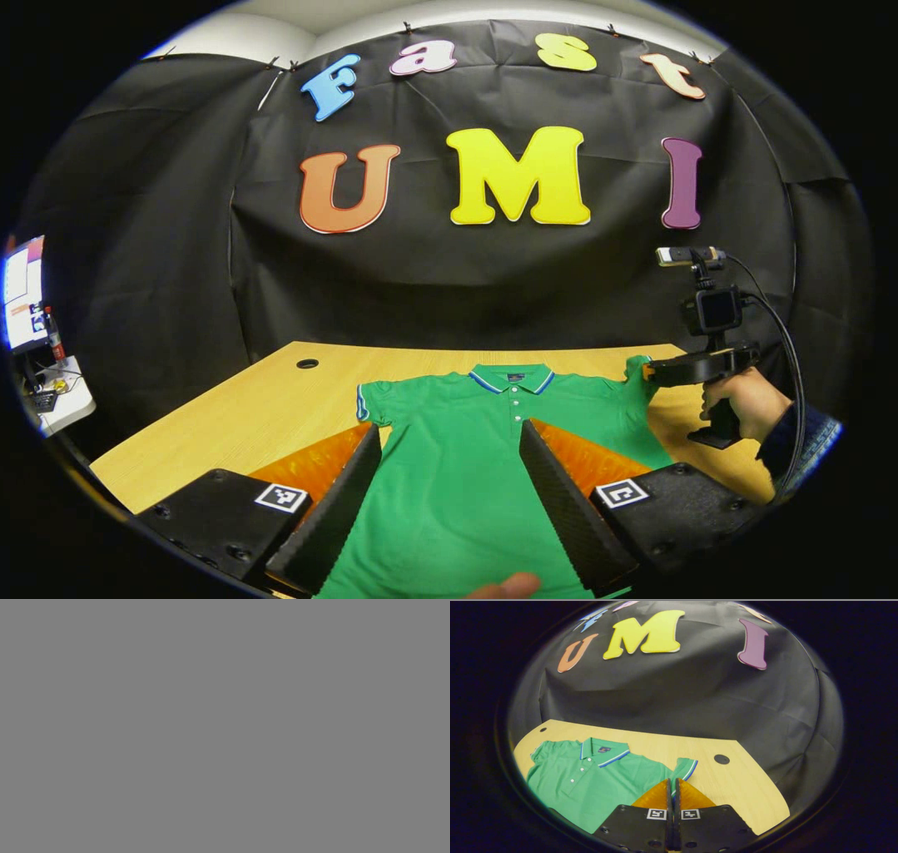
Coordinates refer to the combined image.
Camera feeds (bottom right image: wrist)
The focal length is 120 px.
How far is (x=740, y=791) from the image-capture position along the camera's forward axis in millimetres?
210

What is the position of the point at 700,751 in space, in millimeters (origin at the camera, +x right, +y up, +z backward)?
(86, -81, -366)

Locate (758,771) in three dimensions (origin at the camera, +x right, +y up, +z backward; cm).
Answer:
(27.7, -15.8, -27.1)

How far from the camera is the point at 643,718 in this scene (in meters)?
0.45

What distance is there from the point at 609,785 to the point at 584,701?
0.49 meters

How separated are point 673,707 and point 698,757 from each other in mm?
225

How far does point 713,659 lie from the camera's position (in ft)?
0.97

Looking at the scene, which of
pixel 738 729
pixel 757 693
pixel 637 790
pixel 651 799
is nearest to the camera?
pixel 651 799

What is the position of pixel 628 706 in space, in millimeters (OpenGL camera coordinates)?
(-196, 113, -426)

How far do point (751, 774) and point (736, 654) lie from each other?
1.525 ft

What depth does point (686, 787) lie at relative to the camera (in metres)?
0.12

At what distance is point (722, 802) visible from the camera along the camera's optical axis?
0.599ft

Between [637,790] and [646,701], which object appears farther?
[646,701]

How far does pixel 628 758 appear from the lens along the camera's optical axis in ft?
0.93

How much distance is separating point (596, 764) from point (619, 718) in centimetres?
28.7

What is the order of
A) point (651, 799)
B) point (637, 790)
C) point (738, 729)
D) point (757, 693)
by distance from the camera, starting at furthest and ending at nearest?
point (738, 729)
point (757, 693)
point (637, 790)
point (651, 799)

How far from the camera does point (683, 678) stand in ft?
1.16

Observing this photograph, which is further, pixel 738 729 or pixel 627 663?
pixel 738 729

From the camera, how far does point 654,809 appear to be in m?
0.07

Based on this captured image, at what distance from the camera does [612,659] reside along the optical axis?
0.32 m

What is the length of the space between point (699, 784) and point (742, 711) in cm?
34.4

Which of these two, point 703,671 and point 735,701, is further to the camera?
point 735,701

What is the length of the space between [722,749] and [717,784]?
0.18m
